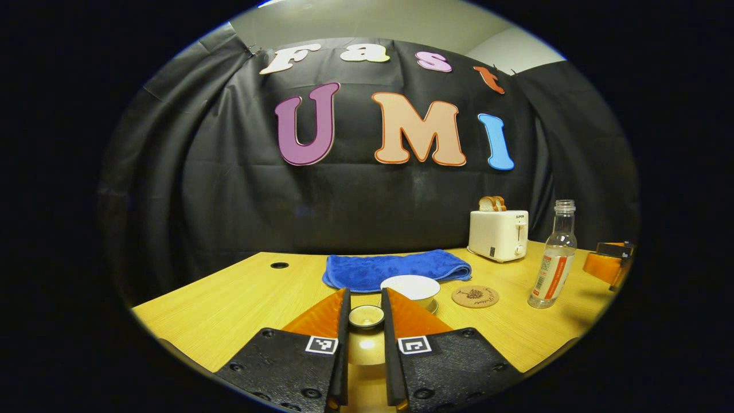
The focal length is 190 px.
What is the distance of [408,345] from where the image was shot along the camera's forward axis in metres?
0.06

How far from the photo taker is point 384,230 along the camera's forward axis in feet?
1.95

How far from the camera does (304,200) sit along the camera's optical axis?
0.58 m

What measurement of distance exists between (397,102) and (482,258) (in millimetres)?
636

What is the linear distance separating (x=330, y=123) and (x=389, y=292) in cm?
49.7

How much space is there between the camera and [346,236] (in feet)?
1.96

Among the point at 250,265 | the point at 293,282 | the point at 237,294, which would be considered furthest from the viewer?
the point at 250,265

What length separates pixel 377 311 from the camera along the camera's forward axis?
0.11m

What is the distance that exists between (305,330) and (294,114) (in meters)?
0.66

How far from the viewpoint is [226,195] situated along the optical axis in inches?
19.48

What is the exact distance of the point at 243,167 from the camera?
0.53m

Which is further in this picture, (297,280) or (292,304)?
(297,280)

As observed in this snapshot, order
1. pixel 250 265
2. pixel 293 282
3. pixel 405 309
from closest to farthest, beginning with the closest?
pixel 405 309 → pixel 293 282 → pixel 250 265

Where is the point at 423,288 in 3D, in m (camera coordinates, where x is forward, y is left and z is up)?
(0.233, -0.083, -0.127)

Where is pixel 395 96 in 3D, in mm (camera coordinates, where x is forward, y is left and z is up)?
(518, -102, 450)

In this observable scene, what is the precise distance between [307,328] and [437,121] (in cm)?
69.2

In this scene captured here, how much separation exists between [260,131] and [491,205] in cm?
83.2

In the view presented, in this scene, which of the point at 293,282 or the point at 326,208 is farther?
the point at 326,208

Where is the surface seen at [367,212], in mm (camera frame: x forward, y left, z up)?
(582, -4, -7)

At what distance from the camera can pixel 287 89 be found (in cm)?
52.8

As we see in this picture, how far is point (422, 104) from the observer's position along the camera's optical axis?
1.774 ft

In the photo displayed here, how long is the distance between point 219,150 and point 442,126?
80.2 centimetres
